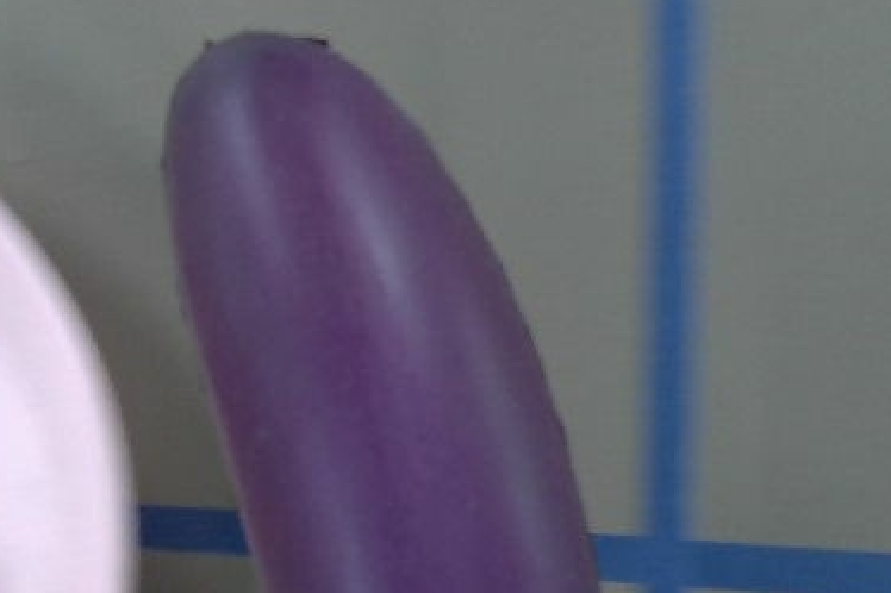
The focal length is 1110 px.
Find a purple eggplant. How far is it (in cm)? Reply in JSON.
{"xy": [396, 451], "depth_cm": 11.6}
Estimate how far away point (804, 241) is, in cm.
23.5
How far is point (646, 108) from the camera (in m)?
0.24
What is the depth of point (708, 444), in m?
0.24
